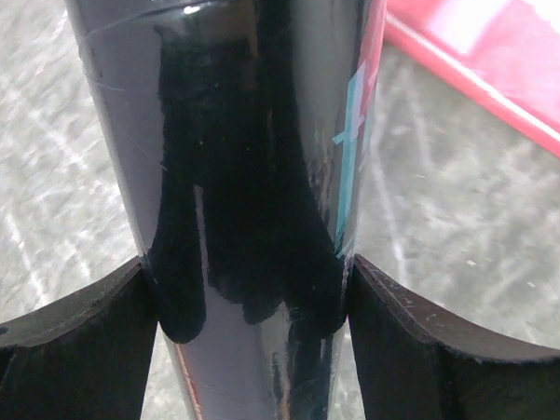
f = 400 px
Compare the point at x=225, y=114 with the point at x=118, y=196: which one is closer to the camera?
point at x=225, y=114
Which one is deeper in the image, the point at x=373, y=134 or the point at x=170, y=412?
point at x=170, y=412
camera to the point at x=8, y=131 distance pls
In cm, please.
23.5
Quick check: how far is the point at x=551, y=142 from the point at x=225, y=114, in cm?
22.3
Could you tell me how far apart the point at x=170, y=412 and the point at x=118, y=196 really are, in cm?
16.2
